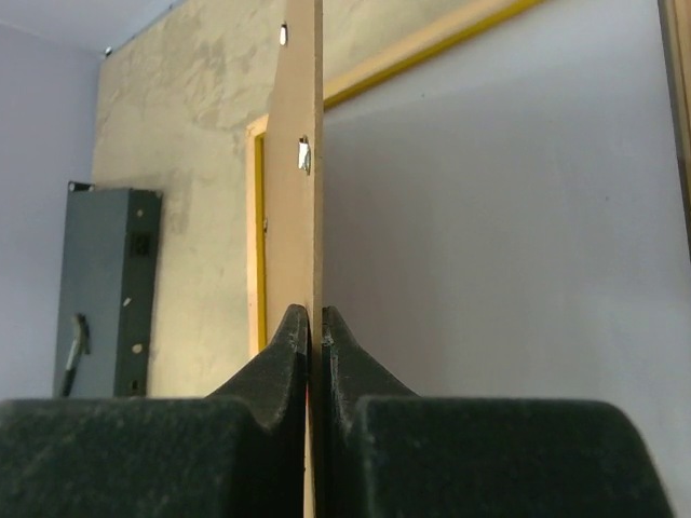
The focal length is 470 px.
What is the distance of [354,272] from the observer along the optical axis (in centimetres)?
35.1

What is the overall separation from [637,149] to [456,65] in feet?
0.400

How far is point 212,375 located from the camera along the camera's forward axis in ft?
1.587

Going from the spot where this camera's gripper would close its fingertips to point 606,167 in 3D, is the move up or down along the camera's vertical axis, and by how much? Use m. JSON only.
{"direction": "up", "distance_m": 0.063}

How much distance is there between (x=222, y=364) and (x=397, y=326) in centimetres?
22.9

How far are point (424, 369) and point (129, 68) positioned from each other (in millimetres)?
664

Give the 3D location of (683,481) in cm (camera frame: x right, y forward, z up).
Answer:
(14.6, 20.7, -9.7)

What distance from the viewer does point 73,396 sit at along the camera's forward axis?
2.202 ft

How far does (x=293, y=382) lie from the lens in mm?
86

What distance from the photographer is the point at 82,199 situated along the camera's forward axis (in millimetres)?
690

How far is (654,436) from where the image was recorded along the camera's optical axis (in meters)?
0.216

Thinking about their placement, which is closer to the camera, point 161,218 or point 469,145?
point 469,145

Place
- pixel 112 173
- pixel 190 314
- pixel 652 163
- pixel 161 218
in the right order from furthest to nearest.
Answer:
pixel 112 173 → pixel 161 218 → pixel 190 314 → pixel 652 163

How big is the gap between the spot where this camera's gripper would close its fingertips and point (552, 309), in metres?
0.155

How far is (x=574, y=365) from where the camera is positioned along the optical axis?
0.792 feet

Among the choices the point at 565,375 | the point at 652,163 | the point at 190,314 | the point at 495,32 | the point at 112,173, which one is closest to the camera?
the point at 652,163

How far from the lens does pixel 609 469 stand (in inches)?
1.25

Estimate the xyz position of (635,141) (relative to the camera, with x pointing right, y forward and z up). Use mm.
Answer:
(137, 229, 55)

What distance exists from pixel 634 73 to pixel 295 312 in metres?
0.208

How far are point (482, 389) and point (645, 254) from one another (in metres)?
0.111

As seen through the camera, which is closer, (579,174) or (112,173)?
(579,174)

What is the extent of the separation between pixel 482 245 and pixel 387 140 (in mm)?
107

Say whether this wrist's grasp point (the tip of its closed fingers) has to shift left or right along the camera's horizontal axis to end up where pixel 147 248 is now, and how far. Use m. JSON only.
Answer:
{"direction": "left", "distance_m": 0.243}

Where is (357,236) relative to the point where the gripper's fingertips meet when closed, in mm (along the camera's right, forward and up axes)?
(18, 201, 34)

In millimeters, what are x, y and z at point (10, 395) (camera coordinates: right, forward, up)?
(-591, 783, -241)

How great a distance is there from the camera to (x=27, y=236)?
2.587 ft

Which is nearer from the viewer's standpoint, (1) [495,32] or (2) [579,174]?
(2) [579,174]
